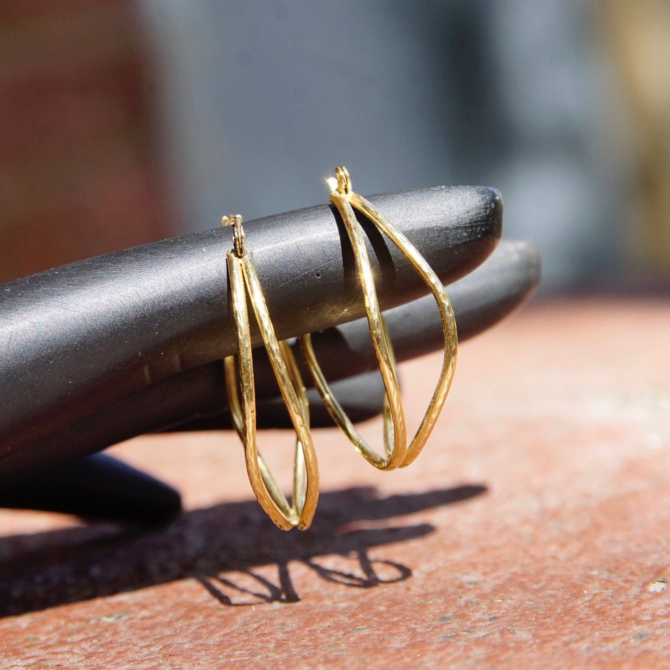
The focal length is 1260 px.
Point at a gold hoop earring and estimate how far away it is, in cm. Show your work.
Position in the image: (288, 391)
Edge pixels: (229, 217), (299, 528)
Apparent size = √((299 − 229)² + (528 − 217)²) = 319 px
Real size ≈ 3.7 cm
Depth = focal length × real size / apparent size = 1260 × 3.7 / 319 = 14.6 cm
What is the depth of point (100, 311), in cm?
14.0
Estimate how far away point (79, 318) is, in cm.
14.0
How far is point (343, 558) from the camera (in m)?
0.167
